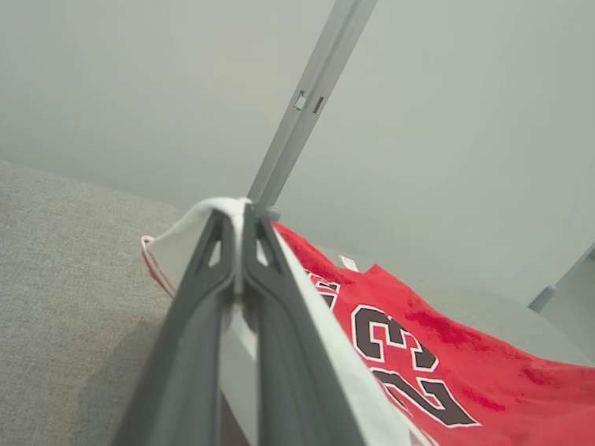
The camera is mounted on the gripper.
The distance from the camera to point (36, 334) is 22.5 cm.
In this image, the depth of point (418, 111) is roughly 71.3 cm.
A straight line from point (36, 334) to point (94, 71) would be 44.1 cm long.
The estimated distance from point (418, 111) to point (252, 175) is 31.0 cm.
Point (523, 13) sits 67.4 cm from the camera.
Taking depth into account, point (25, 232) and point (523, 13) are 79.1 cm apart.
